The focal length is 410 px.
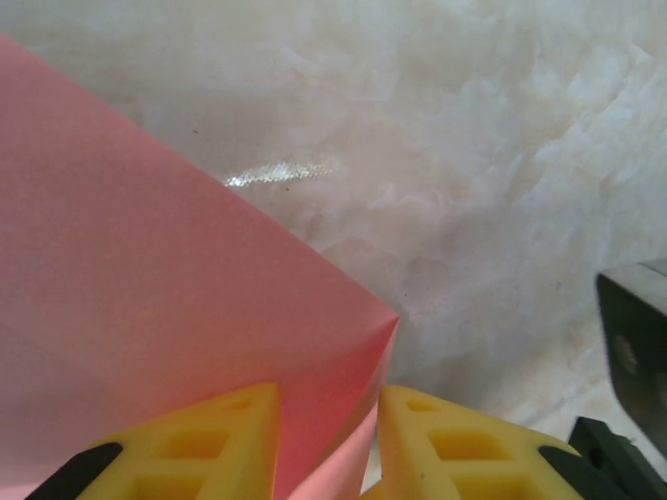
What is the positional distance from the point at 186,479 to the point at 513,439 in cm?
5.1

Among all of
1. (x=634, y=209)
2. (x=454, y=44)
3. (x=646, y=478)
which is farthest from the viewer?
(x=634, y=209)

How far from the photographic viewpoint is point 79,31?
96mm

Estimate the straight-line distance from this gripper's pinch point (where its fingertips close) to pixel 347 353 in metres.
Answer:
0.05

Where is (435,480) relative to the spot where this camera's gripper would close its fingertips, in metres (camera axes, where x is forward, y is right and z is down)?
(-0.038, 0.014, -0.003)

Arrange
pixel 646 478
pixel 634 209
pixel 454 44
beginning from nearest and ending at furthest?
pixel 646 478 → pixel 454 44 → pixel 634 209

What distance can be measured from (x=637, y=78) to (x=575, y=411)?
185 mm

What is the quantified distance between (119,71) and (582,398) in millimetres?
279

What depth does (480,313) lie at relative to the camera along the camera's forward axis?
0.18m

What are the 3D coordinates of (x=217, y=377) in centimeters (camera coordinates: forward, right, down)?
(12.4, -3.3, 3.8)

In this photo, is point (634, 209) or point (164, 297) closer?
point (164, 297)

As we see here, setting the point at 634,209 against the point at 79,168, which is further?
the point at 634,209

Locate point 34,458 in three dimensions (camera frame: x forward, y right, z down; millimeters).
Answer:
(104, -75, 53)

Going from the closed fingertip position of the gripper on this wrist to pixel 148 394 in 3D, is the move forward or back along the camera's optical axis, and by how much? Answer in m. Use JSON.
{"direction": "forward", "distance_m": 0.021}

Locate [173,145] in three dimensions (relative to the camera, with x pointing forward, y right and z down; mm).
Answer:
(110, -41, -29)

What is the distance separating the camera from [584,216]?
0.21 metres

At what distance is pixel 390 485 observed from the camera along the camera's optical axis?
8.0cm

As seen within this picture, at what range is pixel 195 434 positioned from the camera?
7.2 centimetres

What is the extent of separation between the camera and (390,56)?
0.448 ft

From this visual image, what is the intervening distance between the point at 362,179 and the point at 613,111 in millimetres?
151

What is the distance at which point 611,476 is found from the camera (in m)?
0.10

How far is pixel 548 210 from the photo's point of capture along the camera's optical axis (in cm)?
19.2

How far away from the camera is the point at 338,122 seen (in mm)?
132

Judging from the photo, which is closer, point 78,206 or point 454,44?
point 78,206

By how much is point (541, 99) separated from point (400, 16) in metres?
0.08

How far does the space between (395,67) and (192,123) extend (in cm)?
7.1

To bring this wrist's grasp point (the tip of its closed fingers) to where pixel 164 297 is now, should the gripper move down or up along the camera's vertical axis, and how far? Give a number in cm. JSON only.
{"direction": "up", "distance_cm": 2.2}
